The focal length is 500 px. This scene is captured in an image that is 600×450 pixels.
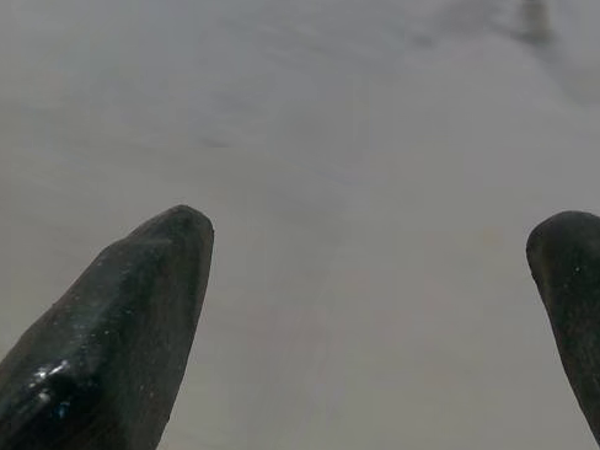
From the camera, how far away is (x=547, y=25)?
18.48 inches

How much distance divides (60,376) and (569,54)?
54.8 cm

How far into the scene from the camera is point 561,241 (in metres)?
0.090

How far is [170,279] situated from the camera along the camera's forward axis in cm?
7.9

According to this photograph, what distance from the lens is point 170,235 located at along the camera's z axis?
84mm

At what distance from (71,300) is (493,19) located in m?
0.518

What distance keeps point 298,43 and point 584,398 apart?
523 mm

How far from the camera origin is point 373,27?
51.7cm

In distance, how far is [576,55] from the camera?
47.5 centimetres

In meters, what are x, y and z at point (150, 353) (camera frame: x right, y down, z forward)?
(-0.021, 0.018, 0.072)

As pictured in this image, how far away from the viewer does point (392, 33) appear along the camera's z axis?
1.685 ft

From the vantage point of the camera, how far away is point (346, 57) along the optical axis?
537mm

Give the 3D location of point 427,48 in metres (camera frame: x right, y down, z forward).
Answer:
(0.135, -0.187, 0.509)

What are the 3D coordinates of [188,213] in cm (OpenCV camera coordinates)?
(-2.1, -0.2, 9.5)

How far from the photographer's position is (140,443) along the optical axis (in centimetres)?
7.2
